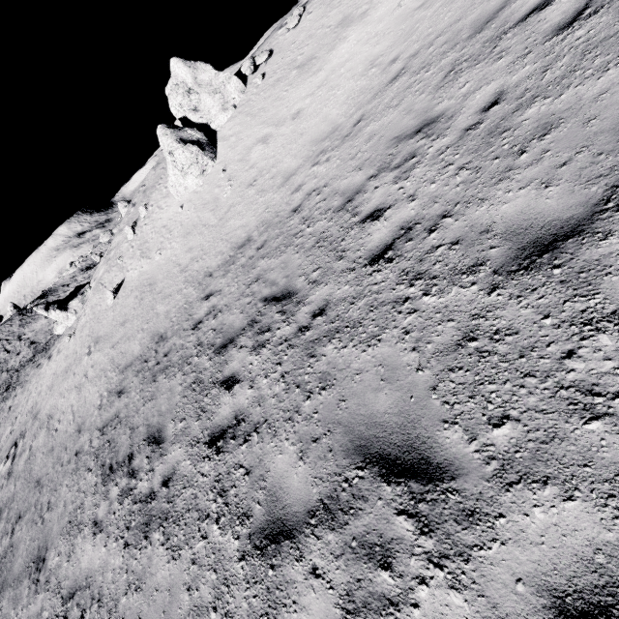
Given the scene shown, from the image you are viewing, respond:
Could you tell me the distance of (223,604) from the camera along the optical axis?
3.48 m

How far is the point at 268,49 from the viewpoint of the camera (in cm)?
1542

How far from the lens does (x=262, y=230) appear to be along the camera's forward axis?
9.25 metres

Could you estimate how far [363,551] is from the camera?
275 cm

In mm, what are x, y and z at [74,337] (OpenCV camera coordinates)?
(-13096, 1539, 17281)

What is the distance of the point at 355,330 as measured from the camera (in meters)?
4.41

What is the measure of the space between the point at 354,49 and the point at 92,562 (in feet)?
49.8

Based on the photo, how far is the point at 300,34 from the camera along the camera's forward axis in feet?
44.7

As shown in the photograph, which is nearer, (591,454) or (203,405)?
(591,454)

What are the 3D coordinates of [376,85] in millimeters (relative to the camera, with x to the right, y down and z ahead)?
(1829, -6093, 8422)

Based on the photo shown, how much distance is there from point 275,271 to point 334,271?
205 cm

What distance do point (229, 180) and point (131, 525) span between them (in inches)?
462

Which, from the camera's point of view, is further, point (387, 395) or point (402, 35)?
point (402, 35)

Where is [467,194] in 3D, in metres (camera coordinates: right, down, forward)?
(2.14, -1.55, 4.18)

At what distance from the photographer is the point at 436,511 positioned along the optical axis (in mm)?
2516

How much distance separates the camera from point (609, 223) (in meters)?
2.71

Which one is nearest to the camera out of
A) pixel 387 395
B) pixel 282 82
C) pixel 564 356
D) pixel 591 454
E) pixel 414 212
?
pixel 591 454

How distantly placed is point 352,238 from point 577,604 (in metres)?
5.01

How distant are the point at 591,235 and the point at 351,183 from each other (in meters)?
4.80

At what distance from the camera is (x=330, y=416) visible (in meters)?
3.85

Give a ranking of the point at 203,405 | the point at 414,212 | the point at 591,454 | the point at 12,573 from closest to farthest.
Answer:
the point at 591,454 < the point at 414,212 < the point at 203,405 < the point at 12,573

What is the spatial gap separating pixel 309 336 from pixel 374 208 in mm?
2644

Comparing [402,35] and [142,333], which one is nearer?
[402,35]
